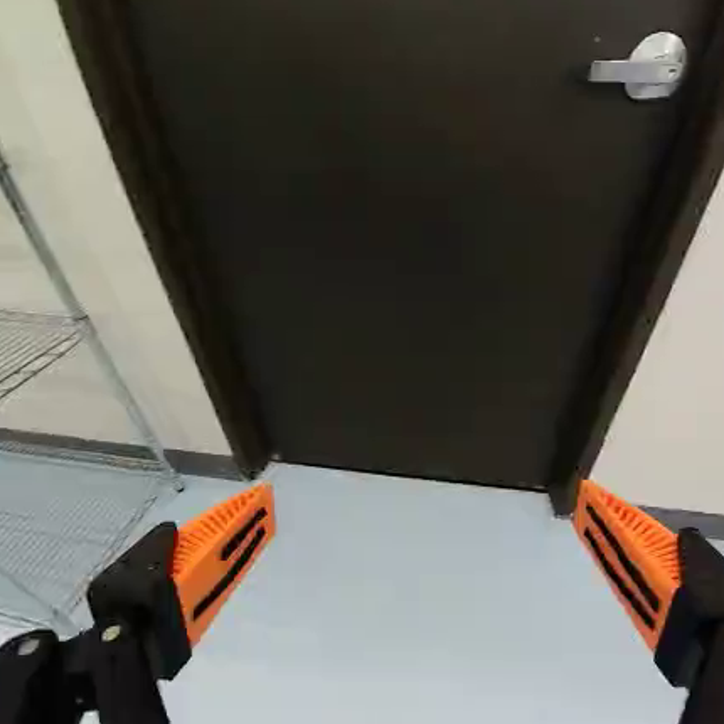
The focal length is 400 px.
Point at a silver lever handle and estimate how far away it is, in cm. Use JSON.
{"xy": [640, 68], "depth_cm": 53.8}
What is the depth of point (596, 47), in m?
0.554
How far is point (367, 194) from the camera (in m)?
0.730
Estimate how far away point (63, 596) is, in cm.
90.8
